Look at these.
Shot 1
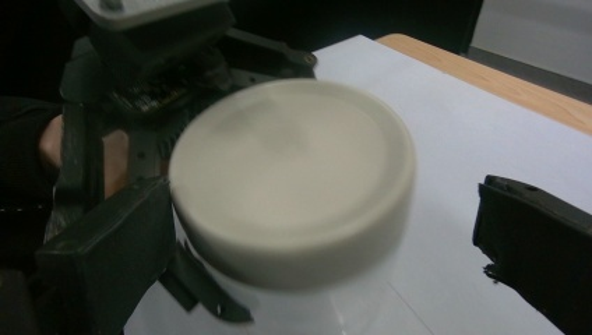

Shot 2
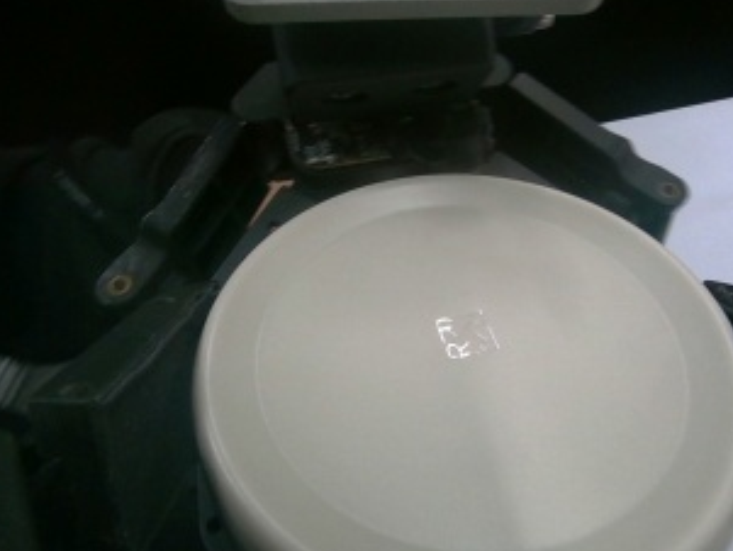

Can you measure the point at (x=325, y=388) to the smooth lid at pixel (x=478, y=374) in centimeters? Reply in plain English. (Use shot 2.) The segment joining the point at (x=325, y=388) and the smooth lid at pixel (x=478, y=374) has a length of 2.1 centimetres.
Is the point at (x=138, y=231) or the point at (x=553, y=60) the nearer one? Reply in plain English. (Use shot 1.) Of the point at (x=138, y=231) and the point at (x=553, y=60), nearest the camera position is the point at (x=138, y=231).
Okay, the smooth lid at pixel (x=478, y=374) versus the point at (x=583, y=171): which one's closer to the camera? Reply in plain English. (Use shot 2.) Comparing how far the smooth lid at pixel (x=478, y=374) and the point at (x=583, y=171) are from the camera, the nearer is the smooth lid at pixel (x=478, y=374).
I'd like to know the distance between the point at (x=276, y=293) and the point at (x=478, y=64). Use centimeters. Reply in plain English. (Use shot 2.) The distance from the point at (x=276, y=293) to the point at (x=478, y=64) is 6.0 centimetres.
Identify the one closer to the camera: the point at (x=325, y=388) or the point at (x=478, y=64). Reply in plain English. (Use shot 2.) Checking the point at (x=325, y=388) against the point at (x=478, y=64), the one with less depth is the point at (x=325, y=388).
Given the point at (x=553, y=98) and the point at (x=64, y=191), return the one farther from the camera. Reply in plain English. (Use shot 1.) Comparing the point at (x=553, y=98) with the point at (x=64, y=191), the object at greater depth is the point at (x=553, y=98).
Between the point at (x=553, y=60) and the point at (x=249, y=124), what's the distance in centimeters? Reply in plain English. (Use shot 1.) The distance of the point at (x=553, y=60) from the point at (x=249, y=124) is about 189.0 centimetres.
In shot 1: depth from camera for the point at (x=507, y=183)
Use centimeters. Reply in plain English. The distance from the camera to the point at (x=507, y=183) comes out to 8.1 centimetres.
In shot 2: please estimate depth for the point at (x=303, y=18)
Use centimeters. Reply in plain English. The distance from the camera to the point at (x=303, y=18) is 8.7 centimetres.
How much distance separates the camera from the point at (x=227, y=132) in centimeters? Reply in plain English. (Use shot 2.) The image puts the point at (x=227, y=132) at a depth of 13.3 centimetres.
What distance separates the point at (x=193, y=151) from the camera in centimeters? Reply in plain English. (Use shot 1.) The distance from the camera to the point at (x=193, y=151) comes out to 10.6 centimetres.
